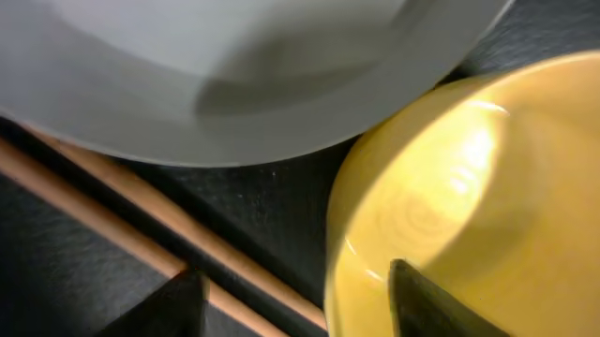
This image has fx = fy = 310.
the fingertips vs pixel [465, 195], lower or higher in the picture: lower
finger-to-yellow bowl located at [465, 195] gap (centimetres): 8.2
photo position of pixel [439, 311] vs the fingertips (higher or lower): lower
